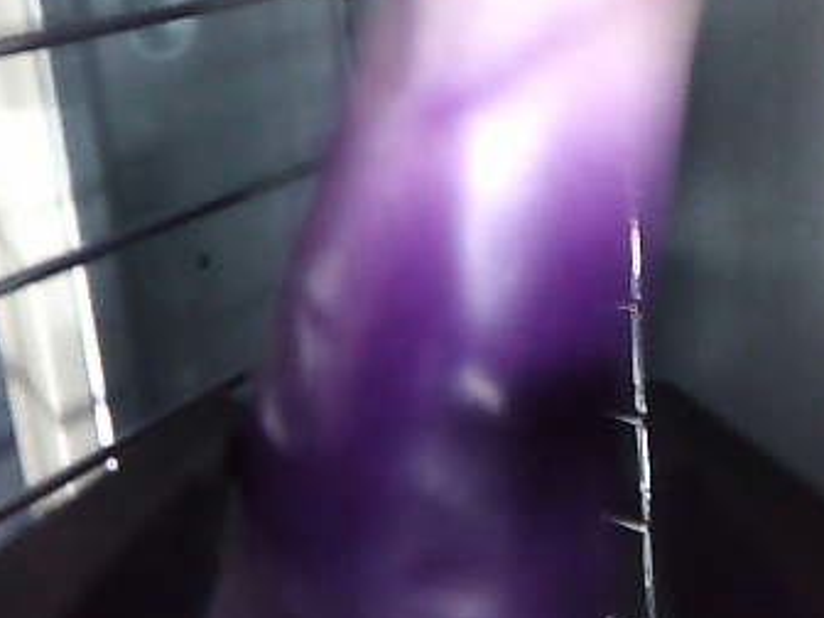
Input: How far is the eggplant at column 481, row 285 from the end of the gripper fingers, in millimeters?
Output: About 23 mm.
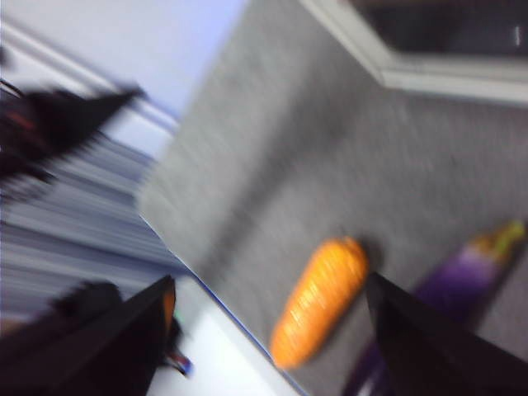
Input: How far is the eggplant at column 466, row 267 from the end of the gripper fingers, in millimeters?
Output: About 223 mm.
